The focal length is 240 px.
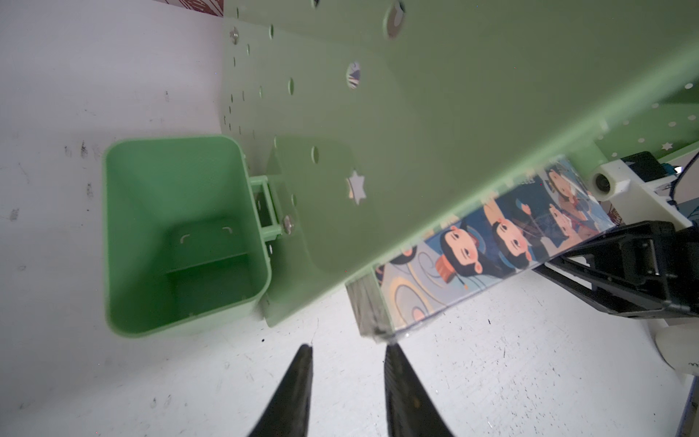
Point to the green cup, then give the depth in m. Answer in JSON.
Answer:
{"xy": [177, 230], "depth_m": 0.198}

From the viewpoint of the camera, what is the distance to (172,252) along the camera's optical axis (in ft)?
0.627

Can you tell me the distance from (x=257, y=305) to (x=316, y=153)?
166 mm

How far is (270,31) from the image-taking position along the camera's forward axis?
0.353 feet

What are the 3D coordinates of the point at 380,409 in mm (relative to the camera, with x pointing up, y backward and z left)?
(-158, -212, -28)

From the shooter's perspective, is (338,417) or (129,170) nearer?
(129,170)

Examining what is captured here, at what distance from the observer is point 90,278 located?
17.2 cm

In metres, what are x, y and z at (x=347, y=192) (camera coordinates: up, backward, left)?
(0.006, -0.071, 0.000)

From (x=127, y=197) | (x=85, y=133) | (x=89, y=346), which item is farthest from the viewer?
(x=85, y=133)

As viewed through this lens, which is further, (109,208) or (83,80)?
(83,80)

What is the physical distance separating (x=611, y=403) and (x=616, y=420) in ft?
0.055

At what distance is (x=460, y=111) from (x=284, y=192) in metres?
0.092

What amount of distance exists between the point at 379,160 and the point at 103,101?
0.992ft

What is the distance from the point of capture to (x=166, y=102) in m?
0.254

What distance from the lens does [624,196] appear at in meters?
0.234

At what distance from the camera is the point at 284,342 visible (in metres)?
0.204

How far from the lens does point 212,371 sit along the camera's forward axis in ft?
0.582

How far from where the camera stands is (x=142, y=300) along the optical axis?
12.1 cm
